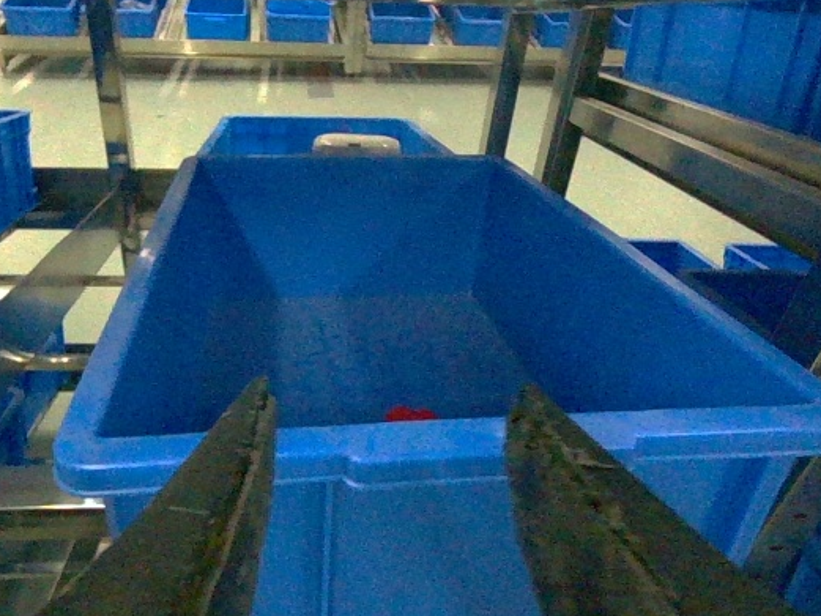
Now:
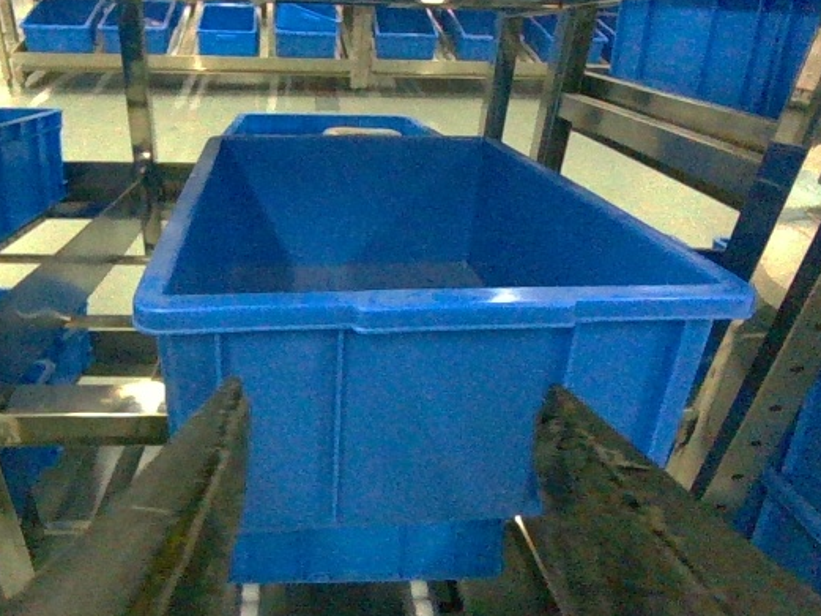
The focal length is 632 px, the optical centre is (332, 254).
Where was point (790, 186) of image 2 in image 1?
out of view
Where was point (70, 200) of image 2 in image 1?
[40, 210]
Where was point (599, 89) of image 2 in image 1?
[614, 93]
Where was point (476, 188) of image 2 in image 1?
[484, 212]
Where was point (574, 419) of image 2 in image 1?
on the gripper
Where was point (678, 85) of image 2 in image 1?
[701, 91]
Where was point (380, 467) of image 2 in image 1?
out of view
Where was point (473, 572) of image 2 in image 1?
out of view
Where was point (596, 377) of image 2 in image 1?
hidden
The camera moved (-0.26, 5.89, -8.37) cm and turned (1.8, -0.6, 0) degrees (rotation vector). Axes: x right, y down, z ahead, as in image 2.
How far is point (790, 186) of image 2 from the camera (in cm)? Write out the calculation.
Same point in image 1: out of view, so can't triangulate
Depth: about 47.2 cm
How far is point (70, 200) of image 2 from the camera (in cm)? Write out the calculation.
Same point in image 1: (40, 210)
Lens distortion: small
Corrected for the turn = (40, 210) rotated by (-1.8, 0.6, 0) degrees = (48, 230)
Disparity in y = 230 - 200 = 30 px
Pixels from centre = 230 - 254 = -24 px
Depth = (focal length * move down - pixels from centre * move ahead) / disparity = (632 * 5.89 - (-24) * (-8.37)) / 30 = (3722.48 - 200.88) / 30 = 3521.6 / 30 = 117.4 cm
